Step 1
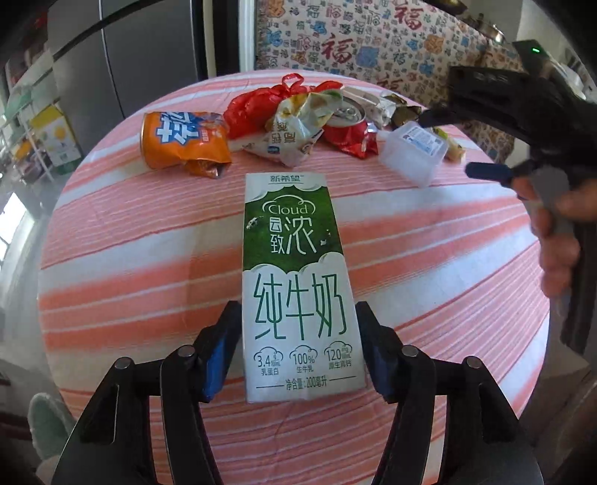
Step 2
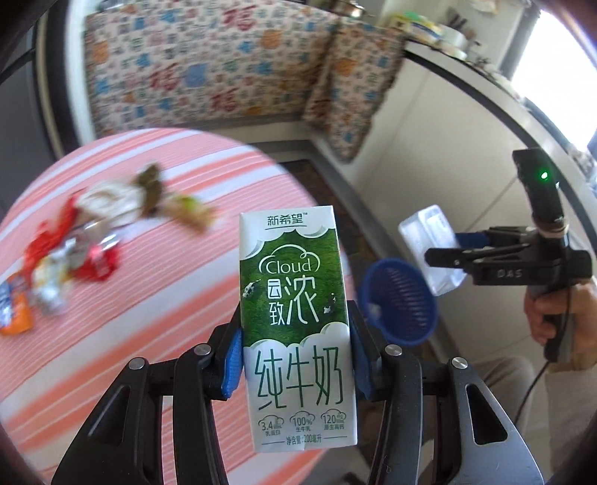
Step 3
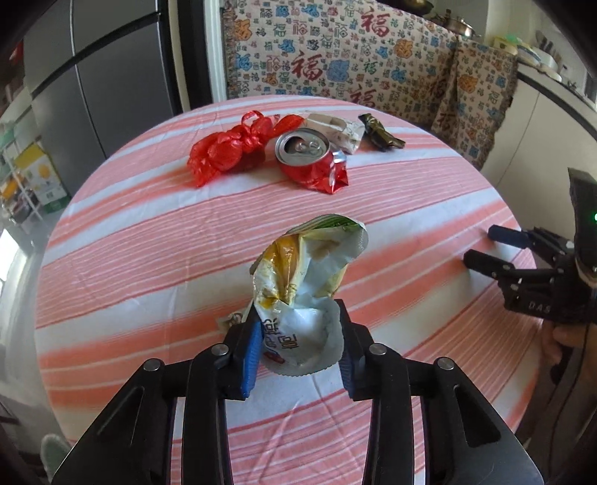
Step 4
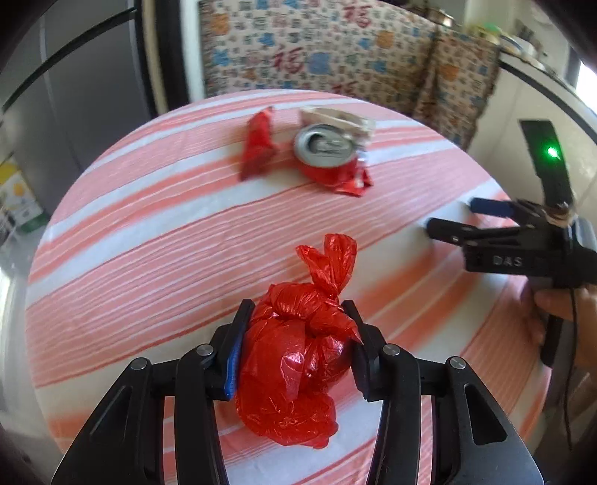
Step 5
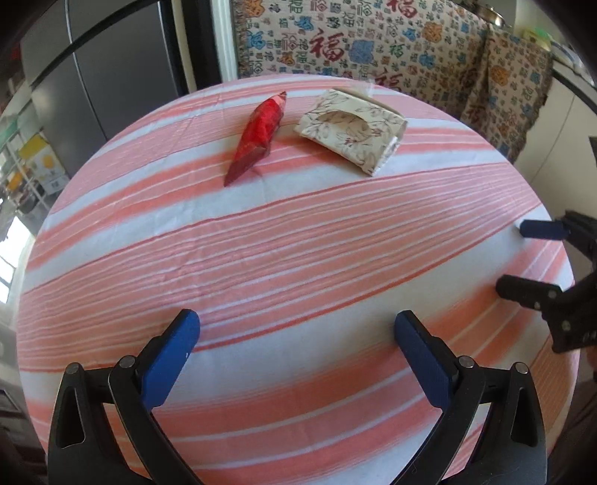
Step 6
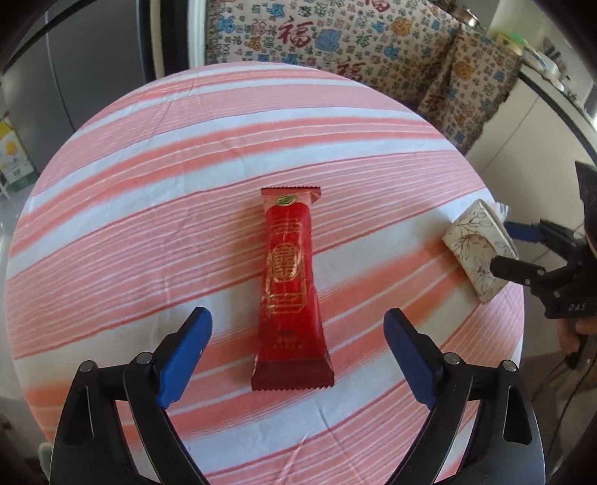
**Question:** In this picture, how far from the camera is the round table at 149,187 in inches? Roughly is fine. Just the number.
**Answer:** 6

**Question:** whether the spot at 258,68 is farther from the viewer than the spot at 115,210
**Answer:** Yep.

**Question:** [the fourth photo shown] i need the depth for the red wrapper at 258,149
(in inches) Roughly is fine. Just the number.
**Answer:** 8

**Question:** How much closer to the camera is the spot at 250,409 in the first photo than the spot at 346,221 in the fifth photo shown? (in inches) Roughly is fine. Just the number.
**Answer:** 2

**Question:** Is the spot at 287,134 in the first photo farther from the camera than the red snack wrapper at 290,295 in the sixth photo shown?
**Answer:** Yep.

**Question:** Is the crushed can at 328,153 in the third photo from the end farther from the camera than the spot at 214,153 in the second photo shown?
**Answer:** Nope.

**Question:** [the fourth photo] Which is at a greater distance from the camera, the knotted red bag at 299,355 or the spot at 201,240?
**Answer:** spot at 201,240

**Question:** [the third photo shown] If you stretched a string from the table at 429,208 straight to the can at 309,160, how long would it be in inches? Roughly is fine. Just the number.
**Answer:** 5

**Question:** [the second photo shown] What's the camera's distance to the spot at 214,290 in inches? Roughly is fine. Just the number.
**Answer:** 9

